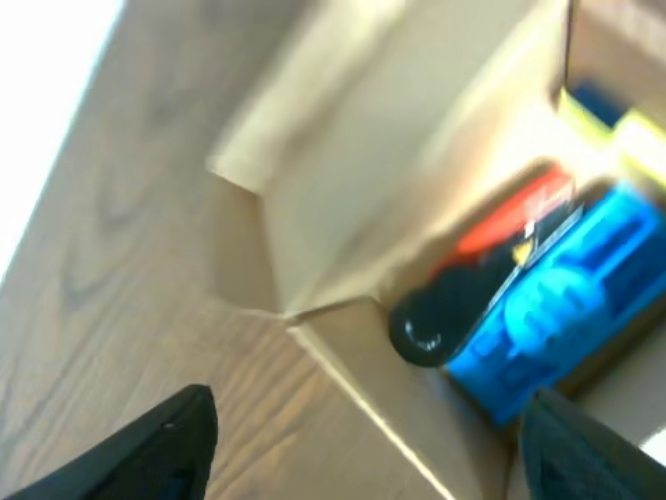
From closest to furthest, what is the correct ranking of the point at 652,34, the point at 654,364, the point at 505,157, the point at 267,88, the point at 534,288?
the point at 652,34 → the point at 654,364 → the point at 534,288 → the point at 505,157 → the point at 267,88

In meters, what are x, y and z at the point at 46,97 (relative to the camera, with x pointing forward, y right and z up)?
(0.424, -0.259, 0.138)

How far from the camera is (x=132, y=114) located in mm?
401

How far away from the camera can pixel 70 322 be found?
0.442m

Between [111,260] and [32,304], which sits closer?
[111,260]

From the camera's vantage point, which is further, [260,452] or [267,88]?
[260,452]

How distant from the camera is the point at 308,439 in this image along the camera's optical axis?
332 mm

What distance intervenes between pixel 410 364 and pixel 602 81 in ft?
0.596

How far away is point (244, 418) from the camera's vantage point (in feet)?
1.171

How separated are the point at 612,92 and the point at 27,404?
0.569 metres

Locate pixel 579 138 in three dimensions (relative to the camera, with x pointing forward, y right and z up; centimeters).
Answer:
(24.8, 14.2, 6.4)

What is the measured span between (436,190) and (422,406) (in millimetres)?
114

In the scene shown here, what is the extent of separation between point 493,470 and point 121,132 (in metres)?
0.389

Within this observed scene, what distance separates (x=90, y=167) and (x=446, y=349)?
0.358m

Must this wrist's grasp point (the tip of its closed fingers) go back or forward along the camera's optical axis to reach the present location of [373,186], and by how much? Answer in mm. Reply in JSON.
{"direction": "forward", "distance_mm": 111}

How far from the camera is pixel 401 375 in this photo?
0.246m

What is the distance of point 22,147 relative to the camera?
43.3 centimetres

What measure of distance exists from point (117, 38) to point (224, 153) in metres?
0.195

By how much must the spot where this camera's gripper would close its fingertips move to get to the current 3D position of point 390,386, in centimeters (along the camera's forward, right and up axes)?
(13.4, 2.4, -3.6)

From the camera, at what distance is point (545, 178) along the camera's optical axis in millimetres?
241

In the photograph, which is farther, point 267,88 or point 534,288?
point 267,88

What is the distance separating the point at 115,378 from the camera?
417 mm

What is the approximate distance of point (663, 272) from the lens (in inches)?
8.49

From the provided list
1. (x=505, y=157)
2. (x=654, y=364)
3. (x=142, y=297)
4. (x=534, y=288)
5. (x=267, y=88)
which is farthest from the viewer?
(x=142, y=297)

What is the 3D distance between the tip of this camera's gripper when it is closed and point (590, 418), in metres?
0.044

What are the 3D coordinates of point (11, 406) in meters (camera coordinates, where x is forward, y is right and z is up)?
(0.484, -0.330, -0.161)

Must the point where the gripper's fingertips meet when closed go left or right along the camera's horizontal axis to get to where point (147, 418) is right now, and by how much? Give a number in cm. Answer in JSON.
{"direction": "left", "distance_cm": 3.7}
